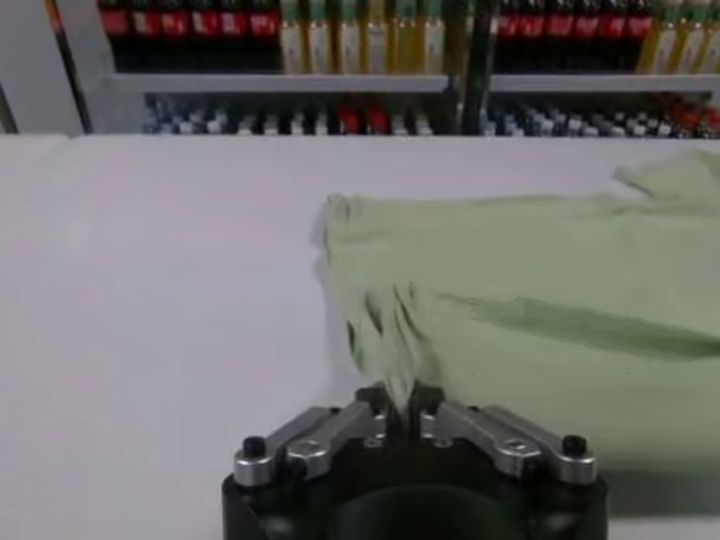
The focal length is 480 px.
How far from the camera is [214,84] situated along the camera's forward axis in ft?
4.061

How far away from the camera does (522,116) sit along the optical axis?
1.462 m

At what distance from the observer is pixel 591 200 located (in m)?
0.482

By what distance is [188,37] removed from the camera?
121.1 centimetres

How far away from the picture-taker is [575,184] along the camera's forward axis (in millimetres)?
532

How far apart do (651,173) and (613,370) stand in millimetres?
345

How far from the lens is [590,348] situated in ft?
1.055

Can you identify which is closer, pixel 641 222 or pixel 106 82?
pixel 641 222

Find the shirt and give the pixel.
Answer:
[603, 278]

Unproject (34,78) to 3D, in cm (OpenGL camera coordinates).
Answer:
(-122.6, 72.0, -182.5)

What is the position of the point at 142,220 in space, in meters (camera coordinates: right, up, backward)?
(-0.207, 0.047, -0.462)

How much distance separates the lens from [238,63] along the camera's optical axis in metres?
1.254

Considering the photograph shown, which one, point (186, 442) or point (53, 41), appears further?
point (53, 41)

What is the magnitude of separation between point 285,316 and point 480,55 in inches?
41.03

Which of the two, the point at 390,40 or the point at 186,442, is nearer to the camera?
the point at 186,442

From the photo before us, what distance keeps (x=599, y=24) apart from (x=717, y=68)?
1.248ft

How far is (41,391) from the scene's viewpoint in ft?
1.003

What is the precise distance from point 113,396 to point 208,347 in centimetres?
6.5
